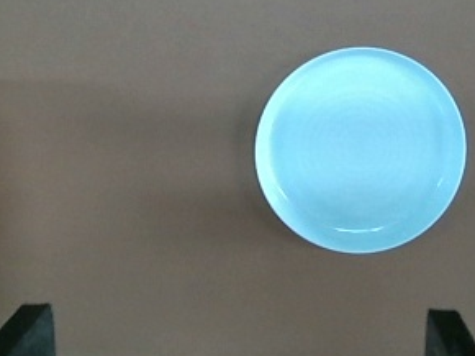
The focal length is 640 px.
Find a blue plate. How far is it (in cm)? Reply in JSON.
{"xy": [361, 132], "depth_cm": 56.9}
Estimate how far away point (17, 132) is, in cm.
57.3
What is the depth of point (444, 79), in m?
0.568
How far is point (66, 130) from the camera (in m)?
0.573
